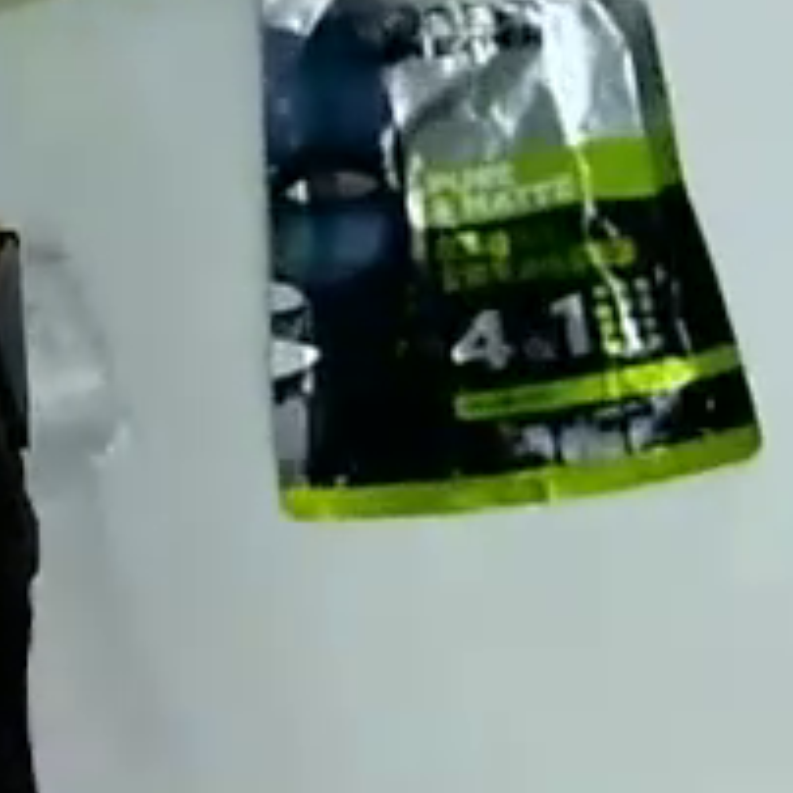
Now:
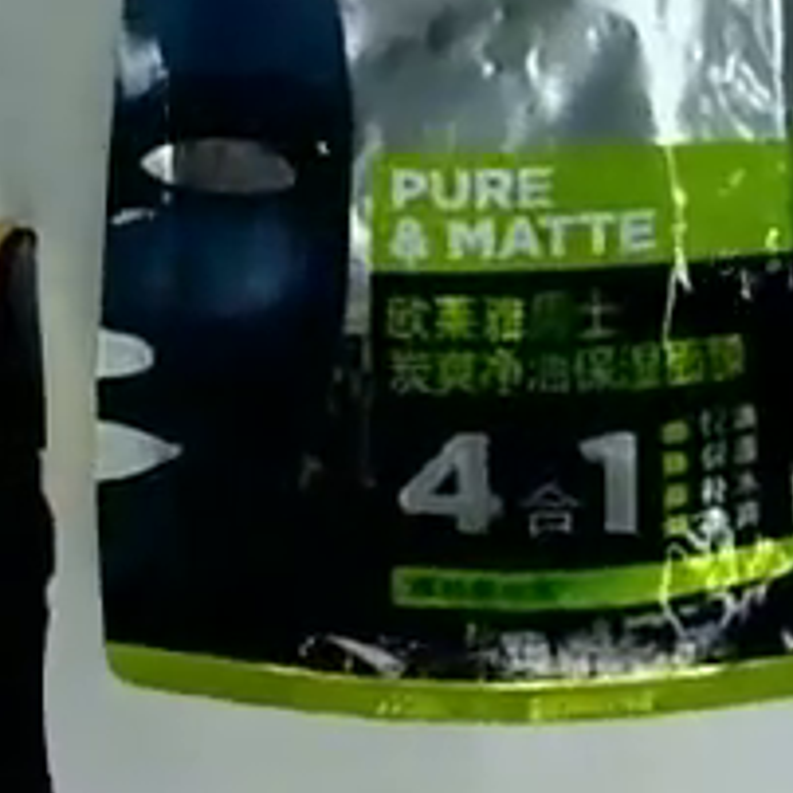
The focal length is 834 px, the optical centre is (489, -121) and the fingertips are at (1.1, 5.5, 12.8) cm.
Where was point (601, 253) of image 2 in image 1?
[545, 203]
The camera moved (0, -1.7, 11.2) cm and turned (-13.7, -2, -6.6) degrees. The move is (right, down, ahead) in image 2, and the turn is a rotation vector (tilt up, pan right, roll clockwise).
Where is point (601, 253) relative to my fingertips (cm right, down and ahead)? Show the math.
Match in image 1: (545, 203)
Lens distortion: large, but it mostly cancels out here
Corrected for the turn = (545, 203) rotated by (13.7, 2, 6.6) degrees = (546, -4)
Parallax in y = -4 - 253 = -257 px
Pixels from centre = -4 - (-121) = 117 px
Depth = (focal length * move down - pixels from centre * move ahead) / parallax = (834 * (-1.7) - 117 * 11.2) / (-257) = (-1417.8 - 1310.4) / (-257) = -2728.2 / (-257) = 10.6 cm
Right of the camera ~ 1.5 cm
Down from the camera ~ 5.2 cm
Offset = (right, down, depth) - fingertips = (1.5, 5.2, 10.6) - (1.1, 5.5, 12.8) = (0.4, -0.3, -2.2) cm
Between the fingers? yes
